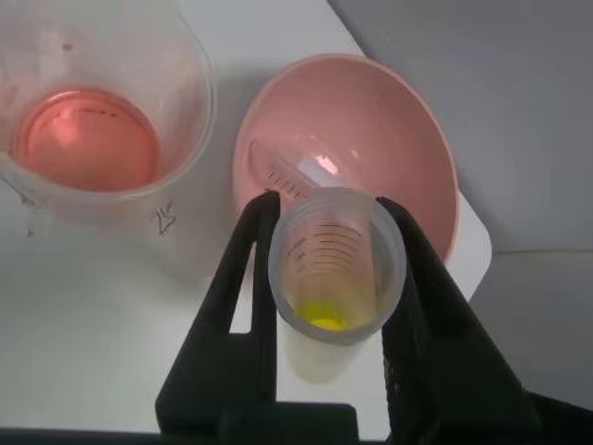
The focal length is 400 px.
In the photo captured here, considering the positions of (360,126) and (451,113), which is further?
(451,113)

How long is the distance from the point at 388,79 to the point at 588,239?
22.5cm

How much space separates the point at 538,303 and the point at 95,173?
448mm

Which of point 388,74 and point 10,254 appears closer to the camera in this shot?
point 10,254

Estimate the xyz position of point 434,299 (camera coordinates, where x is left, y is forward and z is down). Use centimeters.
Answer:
(-3.0, 8.7, 1.7)

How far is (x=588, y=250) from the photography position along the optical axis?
1.098 ft

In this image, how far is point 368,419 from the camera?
299mm

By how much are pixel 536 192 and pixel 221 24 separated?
27.2cm

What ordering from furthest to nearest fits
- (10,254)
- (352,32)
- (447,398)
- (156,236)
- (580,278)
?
(580,278), (352,32), (156,236), (10,254), (447,398)

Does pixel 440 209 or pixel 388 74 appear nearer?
pixel 388 74

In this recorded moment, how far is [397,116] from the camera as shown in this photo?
25.8 cm

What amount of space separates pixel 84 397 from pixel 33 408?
2.3 cm

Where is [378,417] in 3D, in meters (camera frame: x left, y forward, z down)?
(-0.063, 0.303, 0.148)

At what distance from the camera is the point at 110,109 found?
227 millimetres

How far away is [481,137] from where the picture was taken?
1.041 feet

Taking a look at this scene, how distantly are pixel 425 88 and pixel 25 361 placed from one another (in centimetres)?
32.0

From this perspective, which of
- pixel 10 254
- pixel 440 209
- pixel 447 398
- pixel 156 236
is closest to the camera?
pixel 447 398

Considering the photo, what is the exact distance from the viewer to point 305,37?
300 mm

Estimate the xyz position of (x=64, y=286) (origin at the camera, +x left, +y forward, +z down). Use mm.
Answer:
(124, 212, 34)

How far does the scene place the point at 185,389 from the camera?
6.8 cm

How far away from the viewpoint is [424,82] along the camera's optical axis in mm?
312

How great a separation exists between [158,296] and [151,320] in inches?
0.58

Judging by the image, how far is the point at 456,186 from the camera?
255 millimetres
